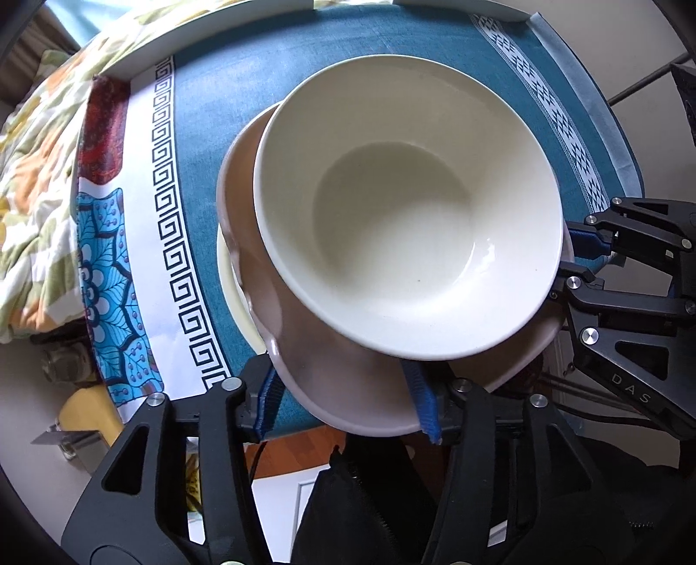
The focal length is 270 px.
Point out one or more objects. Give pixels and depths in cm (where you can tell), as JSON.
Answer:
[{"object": "cream plate", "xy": [235, 296]}, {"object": "blue cloth", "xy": [209, 122], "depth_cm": 19.3}, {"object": "pink plate", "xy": [300, 361]}]

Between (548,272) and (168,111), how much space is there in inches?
12.71

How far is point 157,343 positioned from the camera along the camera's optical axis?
0.171m

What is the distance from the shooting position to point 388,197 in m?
0.125

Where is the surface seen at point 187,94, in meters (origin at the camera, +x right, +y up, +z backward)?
(-0.165, 0.178, -0.194)

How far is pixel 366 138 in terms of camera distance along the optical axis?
121 millimetres

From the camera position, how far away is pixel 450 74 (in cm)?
9.0

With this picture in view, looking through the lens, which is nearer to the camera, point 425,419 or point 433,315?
point 425,419

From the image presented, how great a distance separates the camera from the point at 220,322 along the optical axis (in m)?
0.179

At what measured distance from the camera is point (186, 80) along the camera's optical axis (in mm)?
196

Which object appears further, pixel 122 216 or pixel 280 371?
pixel 122 216

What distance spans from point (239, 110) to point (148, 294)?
177 millimetres

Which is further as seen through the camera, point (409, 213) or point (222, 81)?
point (222, 81)

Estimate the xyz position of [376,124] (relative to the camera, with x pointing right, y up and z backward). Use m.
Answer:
(0.013, 0.069, -0.115)

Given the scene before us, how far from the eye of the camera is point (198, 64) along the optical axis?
0.198 meters

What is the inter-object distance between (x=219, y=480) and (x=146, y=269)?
199mm

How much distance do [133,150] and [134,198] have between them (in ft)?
0.194

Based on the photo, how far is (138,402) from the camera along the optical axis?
0.160 m
